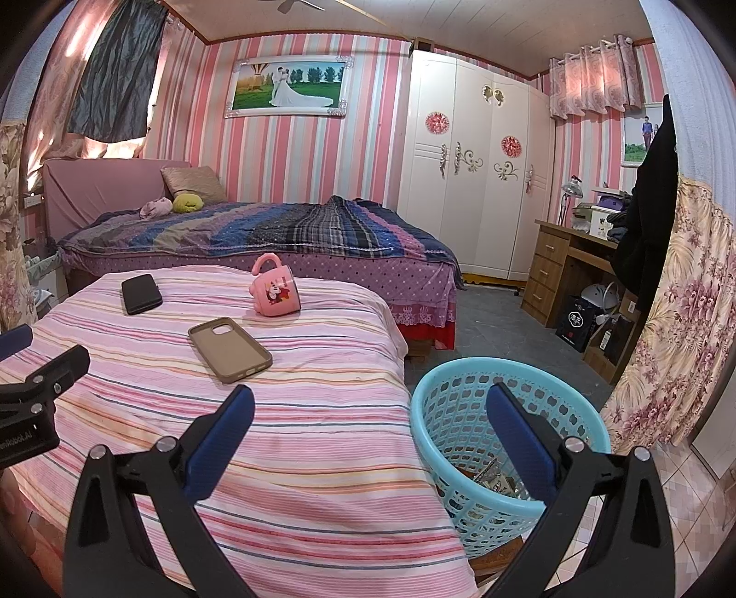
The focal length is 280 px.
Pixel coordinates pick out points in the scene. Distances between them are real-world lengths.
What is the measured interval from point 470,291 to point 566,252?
0.943 meters

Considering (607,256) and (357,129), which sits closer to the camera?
(607,256)

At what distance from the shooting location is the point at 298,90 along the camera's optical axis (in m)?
2.285

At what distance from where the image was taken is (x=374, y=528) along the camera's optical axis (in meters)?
0.155

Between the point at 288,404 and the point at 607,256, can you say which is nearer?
the point at 288,404

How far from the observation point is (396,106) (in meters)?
2.452

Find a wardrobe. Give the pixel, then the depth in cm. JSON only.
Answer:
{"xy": [474, 175], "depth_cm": 221.8}

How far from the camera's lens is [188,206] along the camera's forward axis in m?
1.696

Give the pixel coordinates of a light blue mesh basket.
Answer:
(465, 405)

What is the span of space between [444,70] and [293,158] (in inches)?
68.16

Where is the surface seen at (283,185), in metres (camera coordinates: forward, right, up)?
(2.696, -0.888, 1.213)

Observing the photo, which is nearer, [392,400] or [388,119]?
[392,400]

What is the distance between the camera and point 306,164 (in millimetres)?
2634

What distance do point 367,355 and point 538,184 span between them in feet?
9.222

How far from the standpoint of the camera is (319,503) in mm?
170

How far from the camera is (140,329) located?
0.343 meters

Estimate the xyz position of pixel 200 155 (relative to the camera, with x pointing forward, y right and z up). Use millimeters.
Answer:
(2439, -1867, 1630)

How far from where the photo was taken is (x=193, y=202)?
1.747 m

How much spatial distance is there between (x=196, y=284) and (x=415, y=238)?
0.894 meters
